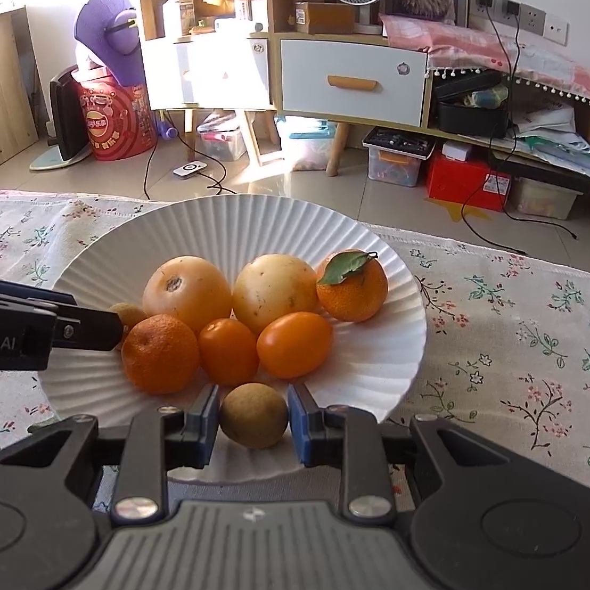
Measured side to side, is the small orange fruit seen at (159, 349) larger than 6.1 centimetres? No
